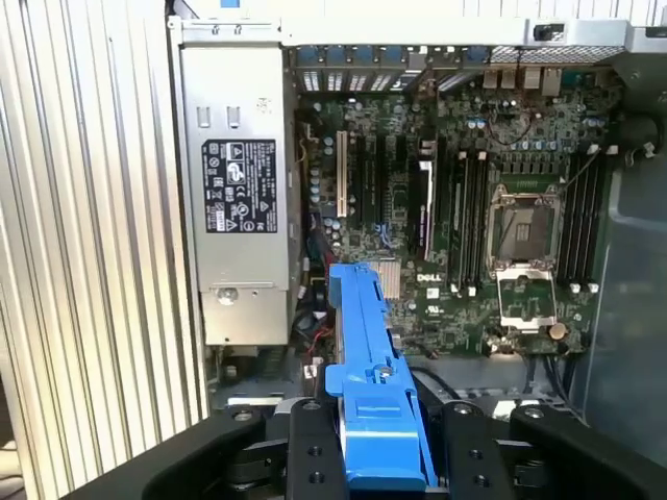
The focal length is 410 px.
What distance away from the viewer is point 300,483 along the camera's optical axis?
81 mm

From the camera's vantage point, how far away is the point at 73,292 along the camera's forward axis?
49.7 cm

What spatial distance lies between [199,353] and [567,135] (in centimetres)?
41.8

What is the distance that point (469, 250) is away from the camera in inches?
17.67

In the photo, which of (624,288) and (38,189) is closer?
(624,288)

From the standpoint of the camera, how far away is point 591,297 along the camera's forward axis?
1.540 ft

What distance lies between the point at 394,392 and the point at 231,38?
0.805ft

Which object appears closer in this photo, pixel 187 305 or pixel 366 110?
pixel 187 305

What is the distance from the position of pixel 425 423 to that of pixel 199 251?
22.5 cm

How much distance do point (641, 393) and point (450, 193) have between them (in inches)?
10.73

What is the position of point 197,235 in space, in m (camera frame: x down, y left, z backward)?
(-0.014, 0.097, -0.296)

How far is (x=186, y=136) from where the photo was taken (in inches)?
11.04

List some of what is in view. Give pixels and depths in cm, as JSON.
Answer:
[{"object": "power supply", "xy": [236, 198], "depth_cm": 29.1}, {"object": "motherboard", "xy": [468, 228], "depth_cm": 44.5}, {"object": "disk", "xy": [371, 354], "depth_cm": 14.2}]

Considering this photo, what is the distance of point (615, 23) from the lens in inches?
10.51

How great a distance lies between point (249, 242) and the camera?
0.977ft

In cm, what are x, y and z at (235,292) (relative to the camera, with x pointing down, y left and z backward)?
(2.7, 7.3, -30.7)

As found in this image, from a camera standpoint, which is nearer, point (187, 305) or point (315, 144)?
point (187, 305)

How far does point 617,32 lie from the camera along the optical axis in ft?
0.88
